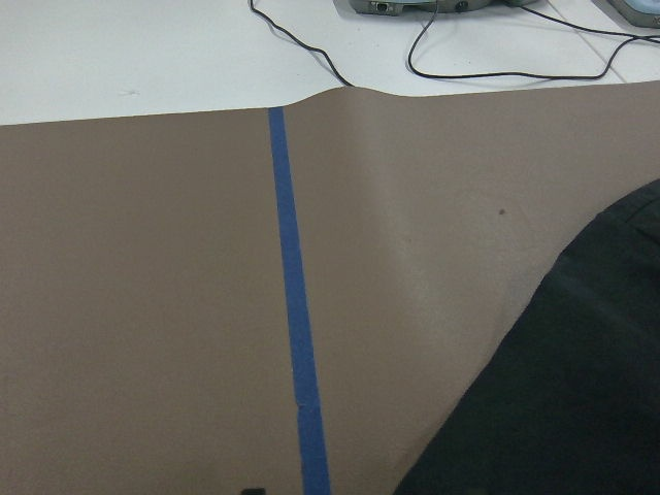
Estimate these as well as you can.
Under 70 centimeters from the camera, the point at (166, 150)? (yes/no) Answer: yes
If I'm looking through this camera, how far away is the point at (241, 234)? Answer: 26.0 centimeters
How much distance separates the camera from the point at (508, 400)? Answer: 20.1 centimeters
Along the viewing direction, how far away is the point at (444, 241)? Answer: 25.8 centimeters
Let me know the depth of the point at (603, 286). Answer: 23.5 centimeters
Let me check the distance from the point at (508, 400) to the point at (444, 241). Answer: 8.9 centimeters
